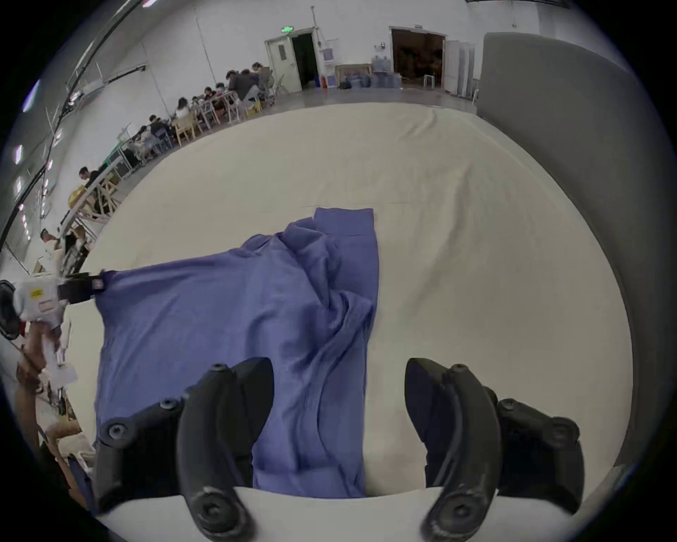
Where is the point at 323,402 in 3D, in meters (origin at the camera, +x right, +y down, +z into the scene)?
(-0.014, 0.120, 0.157)

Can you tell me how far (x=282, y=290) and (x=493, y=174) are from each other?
0.484 meters

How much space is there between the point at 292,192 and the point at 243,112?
4758mm

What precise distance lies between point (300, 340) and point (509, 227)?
0.348 metres

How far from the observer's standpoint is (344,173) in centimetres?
35.0

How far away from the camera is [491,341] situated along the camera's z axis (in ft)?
0.538

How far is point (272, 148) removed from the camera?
1.578 ft

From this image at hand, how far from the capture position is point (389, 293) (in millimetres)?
210

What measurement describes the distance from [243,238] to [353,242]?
170 mm

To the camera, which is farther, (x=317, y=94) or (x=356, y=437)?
(x=317, y=94)

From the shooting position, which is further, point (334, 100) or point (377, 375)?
point (334, 100)

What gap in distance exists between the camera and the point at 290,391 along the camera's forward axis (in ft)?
0.541

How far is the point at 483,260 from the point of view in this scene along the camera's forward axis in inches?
8.55

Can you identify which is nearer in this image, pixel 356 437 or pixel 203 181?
pixel 356 437

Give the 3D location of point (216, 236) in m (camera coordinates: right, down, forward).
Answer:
(-0.208, -0.058, 0.298)

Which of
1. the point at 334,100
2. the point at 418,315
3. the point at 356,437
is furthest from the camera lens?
the point at 334,100

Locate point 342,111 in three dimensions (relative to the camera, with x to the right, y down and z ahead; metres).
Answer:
(0.015, -0.649, 0.648)

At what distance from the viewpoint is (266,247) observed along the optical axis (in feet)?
0.875

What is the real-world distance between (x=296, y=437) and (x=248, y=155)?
2.099ft

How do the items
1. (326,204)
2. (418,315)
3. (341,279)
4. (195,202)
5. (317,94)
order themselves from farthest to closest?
(317,94) > (195,202) > (326,204) > (341,279) > (418,315)

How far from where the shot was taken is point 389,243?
0.812 ft

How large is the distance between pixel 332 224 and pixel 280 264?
3.56 inches

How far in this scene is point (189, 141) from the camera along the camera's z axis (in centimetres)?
329.7
